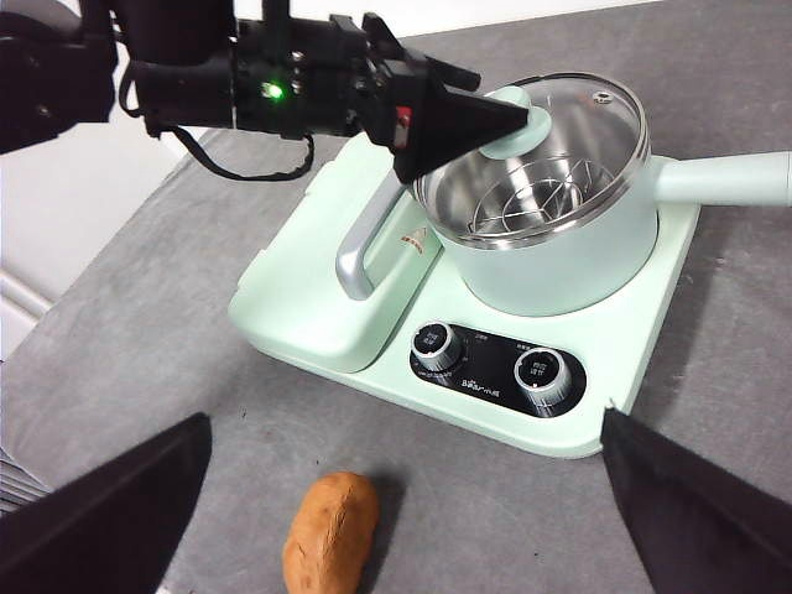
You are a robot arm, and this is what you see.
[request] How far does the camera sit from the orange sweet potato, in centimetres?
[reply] 37.5
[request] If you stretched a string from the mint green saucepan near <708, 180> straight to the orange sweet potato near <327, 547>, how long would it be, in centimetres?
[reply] 33.7
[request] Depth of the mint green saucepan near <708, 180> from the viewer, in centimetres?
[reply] 33.9
